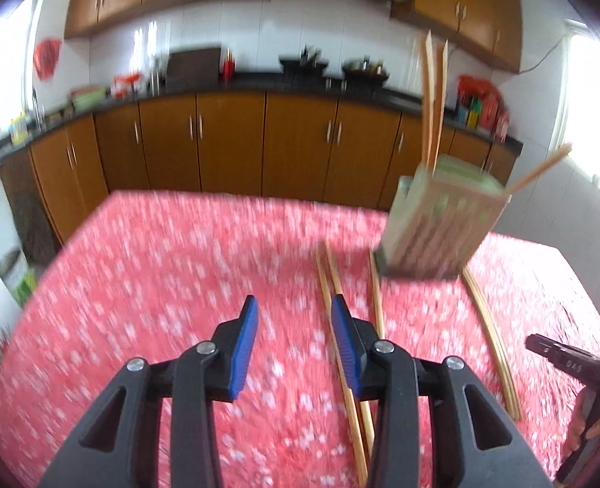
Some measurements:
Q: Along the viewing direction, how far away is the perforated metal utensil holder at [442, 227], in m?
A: 0.228
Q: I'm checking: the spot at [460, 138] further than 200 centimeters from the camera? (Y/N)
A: N
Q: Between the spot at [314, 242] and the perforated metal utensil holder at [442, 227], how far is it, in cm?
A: 16.1
